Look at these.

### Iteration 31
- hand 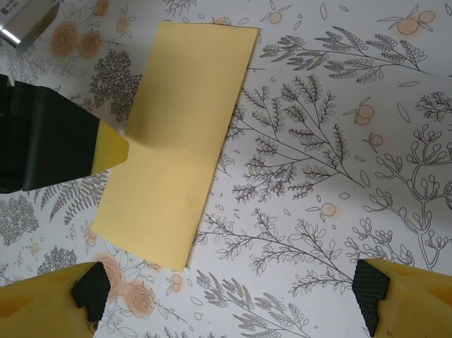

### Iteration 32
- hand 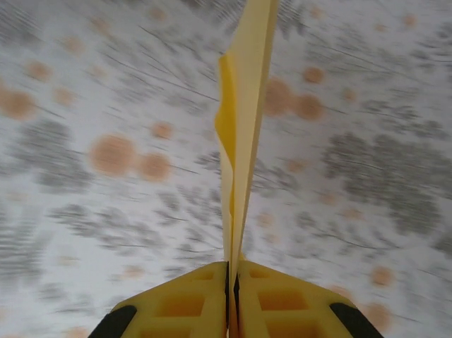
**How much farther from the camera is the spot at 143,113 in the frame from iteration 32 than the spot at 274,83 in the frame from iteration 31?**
0.075 meters

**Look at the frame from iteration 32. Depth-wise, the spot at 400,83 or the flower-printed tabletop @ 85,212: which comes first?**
The flower-printed tabletop @ 85,212


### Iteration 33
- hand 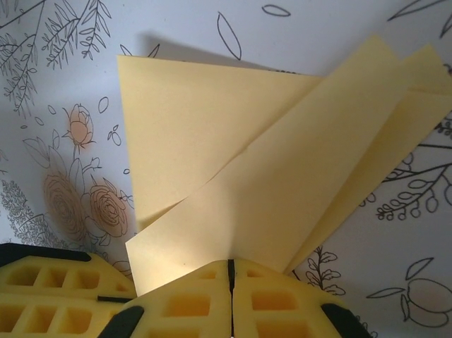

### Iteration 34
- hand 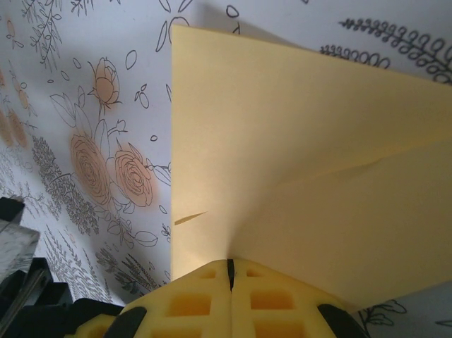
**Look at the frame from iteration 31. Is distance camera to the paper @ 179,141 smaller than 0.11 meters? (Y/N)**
N


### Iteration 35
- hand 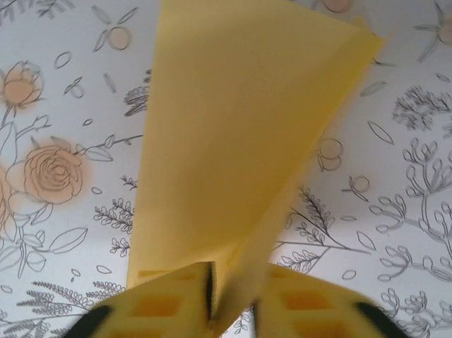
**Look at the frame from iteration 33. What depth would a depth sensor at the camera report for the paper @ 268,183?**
Roughly 0.075 meters

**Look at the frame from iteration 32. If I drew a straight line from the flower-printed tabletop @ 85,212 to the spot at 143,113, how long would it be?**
Roughly 0.111 meters

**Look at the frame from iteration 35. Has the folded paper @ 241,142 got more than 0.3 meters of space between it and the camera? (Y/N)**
N

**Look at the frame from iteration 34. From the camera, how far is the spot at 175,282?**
Roughly 0.074 meters

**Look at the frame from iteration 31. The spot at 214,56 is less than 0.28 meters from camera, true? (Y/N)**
Y

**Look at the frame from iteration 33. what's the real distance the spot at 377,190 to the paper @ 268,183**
Roughly 0.026 meters

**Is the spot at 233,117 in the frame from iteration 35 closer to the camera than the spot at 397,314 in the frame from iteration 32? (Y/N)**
Y

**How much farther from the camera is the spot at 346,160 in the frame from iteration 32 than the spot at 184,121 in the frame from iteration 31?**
0.059 meters

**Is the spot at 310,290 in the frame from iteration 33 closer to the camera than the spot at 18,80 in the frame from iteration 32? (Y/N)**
Y

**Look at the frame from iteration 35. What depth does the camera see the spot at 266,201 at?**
Roughly 0.118 meters

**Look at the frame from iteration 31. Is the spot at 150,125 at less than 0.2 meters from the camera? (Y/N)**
N

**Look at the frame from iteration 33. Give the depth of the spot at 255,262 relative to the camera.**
Roughly 0.086 meters

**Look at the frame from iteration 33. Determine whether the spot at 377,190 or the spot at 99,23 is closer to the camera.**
The spot at 377,190

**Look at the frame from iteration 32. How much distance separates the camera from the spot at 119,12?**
Roughly 0.300 meters

